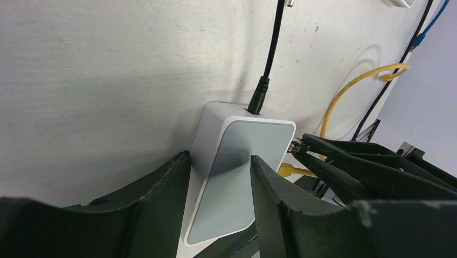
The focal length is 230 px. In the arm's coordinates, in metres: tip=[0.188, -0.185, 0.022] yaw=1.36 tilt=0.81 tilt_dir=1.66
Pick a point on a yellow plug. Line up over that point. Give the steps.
Yellow plug: pixel (286, 170)
Going straight down, the gripper lands at: (219, 158)
Error right in the picture ≈ 0.067 m
Error up in the picture ≈ -0.052 m
Picture right, in the arm's axes = (cos(yaw), sin(yaw)) = (cos(1.36), sin(1.36)) = (0.209, 0.978)
Picture up, in the arm's axes = (-sin(yaw), cos(yaw)) = (-0.978, 0.209)
Move = error right × picture right + error up × picture up = 0.067 × (0.209, 0.978) + (-0.052) × (-0.978, 0.209) = (0.065, 0.055) m
New position = tip + move = (0.188, -0.185) + (0.065, 0.055) = (0.253, -0.130) m
Length of the move = √(0.065² + 0.055²) = 0.085 m
Lined up before moving (within 0.02 m)? 0.085 ≥ 0.02, so no
